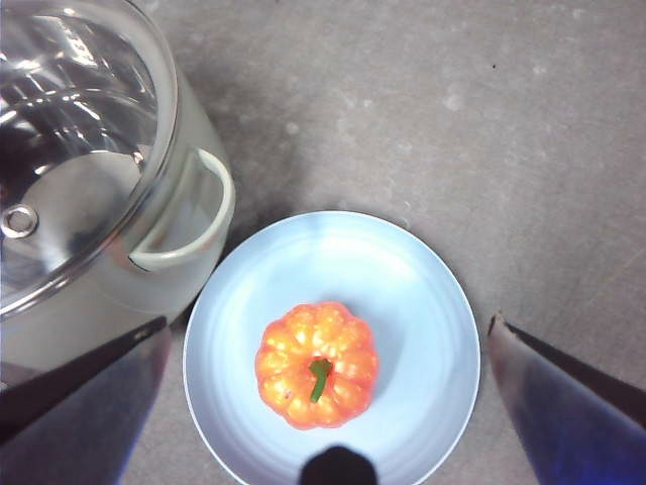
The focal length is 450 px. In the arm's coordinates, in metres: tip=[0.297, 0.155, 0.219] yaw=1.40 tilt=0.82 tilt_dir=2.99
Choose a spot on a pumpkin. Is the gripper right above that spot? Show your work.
Pumpkin: at (315, 365)
Where the gripper would land: (331, 395)
Error right in the image ≈ -0.010 m
Error up in the image ≈ 0.017 m
Image right, in the arm's axes = (cos(yaw), sin(yaw)) = (cos(1.40), sin(1.40)) = (0.170, 0.985)
Image up, in the arm's axes = (-sin(yaw), cos(yaw)) = (-0.985, 0.170)
Move = error right · image right + error up · image up = -0.010 · (0.170, 0.985) + 0.017 · (-0.985, 0.170) = (-0.018, -0.007) m
Goal = tip + move = (0.297, 0.155) + (-0.018, -0.007) = (0.279, 0.148) m
Length of the move = √((-0.018)² + (-0.007)²) = 0.019 m
Lined up (within 0.02 m)? 0.019 < 0.02, so yes
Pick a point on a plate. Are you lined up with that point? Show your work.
Plate: at (404, 284)
Where the gripper would land: (331, 395)
Error right in the image ≈ 0.053 m
Error up in the image ≈ 0.086 m
Image right, in the arm's axes = (cos(yaw), sin(yaw)) = (cos(1.40), sin(1.40)) = (0.170, 0.985)
Image up, in the arm's axes = (-sin(yaw), cos(yaw)) = (-0.985, 0.170)
Move = error right · image right + error up · image up = 0.053 · (0.170, 0.985) + 0.086 · (-0.985, 0.170) = (-0.076, 0.067) m
Goal = tip + move = (0.297, 0.155) + (-0.076, 0.067) = (0.221, 0.222) m
Length of the move = √((-0.076)² + 0.067²) = 0.101 m
Lined up (within 0.02 m)? 0.101 ≥ 0.02, so no
